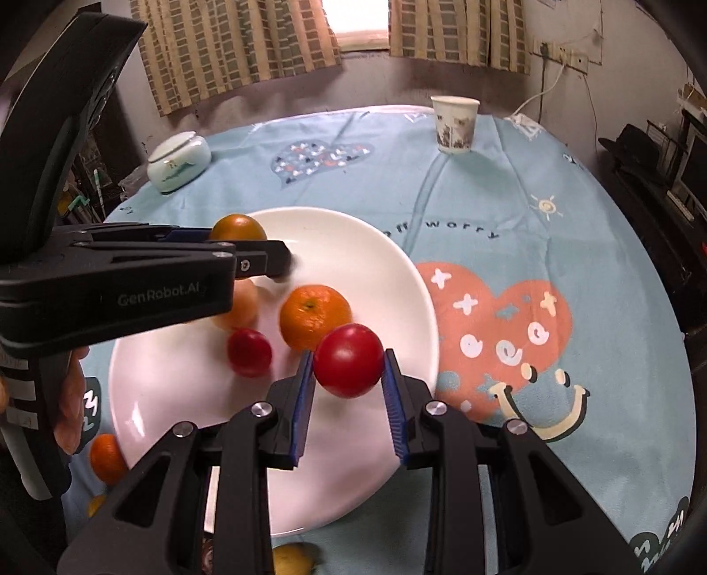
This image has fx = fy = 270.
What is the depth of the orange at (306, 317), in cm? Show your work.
Real size ≈ 4.4 cm
Opposite edges: (282, 336), (339, 293)
Size in pixels = √((339 - 282)² + (336 - 293)²) = 71 px
Distance from the camera = focal length · real size / size in pixels = 270 · 4.4 / 71 = 16.7 cm
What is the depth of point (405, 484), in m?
0.12
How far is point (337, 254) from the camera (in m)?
0.22
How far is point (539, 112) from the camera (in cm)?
66.5
